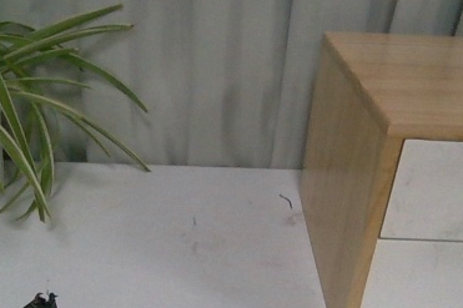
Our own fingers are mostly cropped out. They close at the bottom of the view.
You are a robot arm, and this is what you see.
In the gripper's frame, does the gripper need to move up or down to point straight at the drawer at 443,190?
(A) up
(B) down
(B) down
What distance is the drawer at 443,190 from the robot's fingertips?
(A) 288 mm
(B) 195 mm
(A) 288 mm
